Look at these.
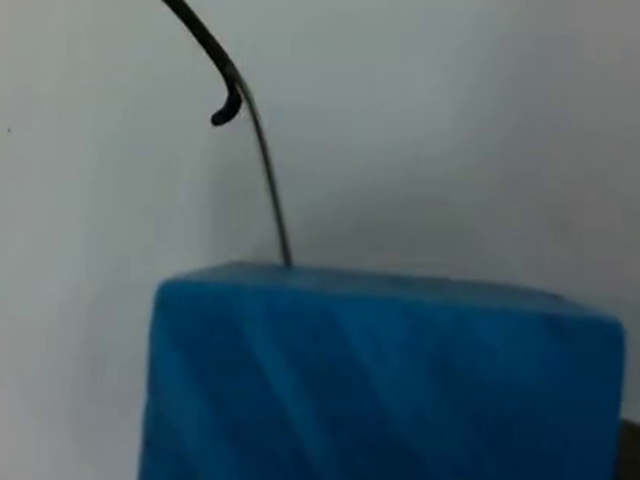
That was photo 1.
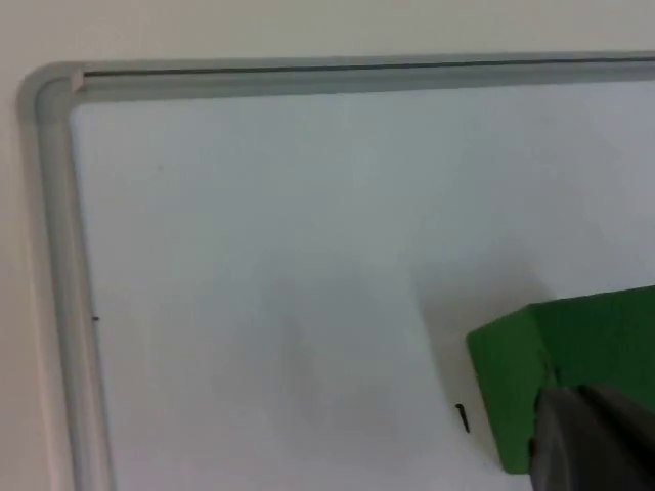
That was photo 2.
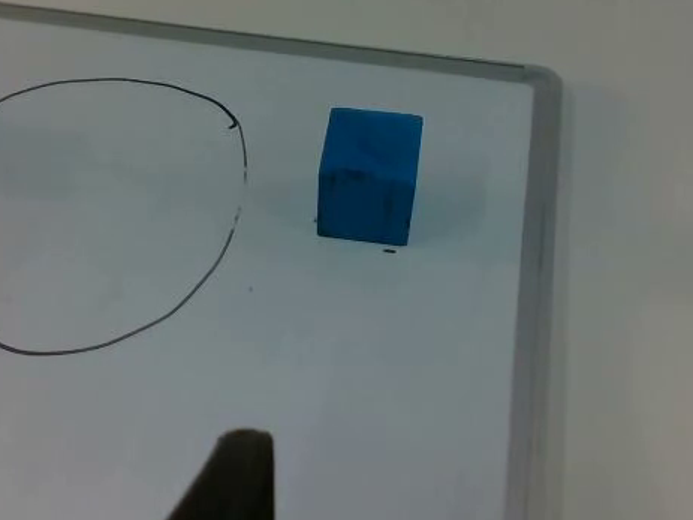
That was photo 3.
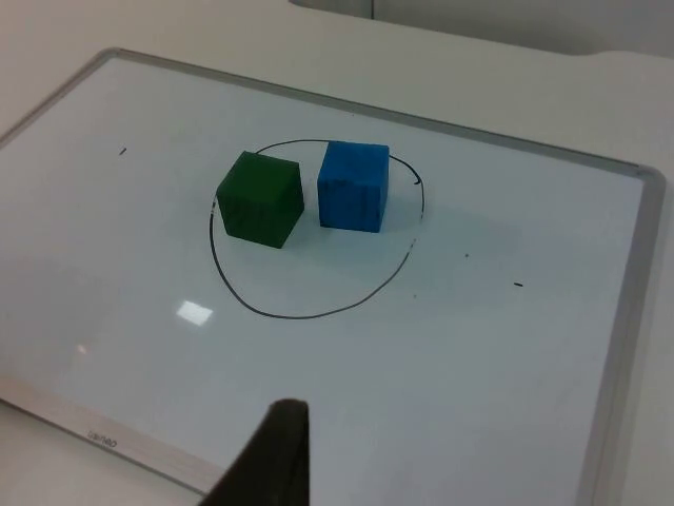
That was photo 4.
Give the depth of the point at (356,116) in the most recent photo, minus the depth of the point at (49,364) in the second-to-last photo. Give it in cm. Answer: 18.6 cm
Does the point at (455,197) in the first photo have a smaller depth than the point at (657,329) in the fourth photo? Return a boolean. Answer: true
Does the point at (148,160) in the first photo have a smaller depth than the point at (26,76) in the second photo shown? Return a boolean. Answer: true
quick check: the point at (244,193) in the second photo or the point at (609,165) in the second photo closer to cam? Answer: the point at (244,193) in the second photo
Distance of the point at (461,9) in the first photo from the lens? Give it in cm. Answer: 15.0 cm
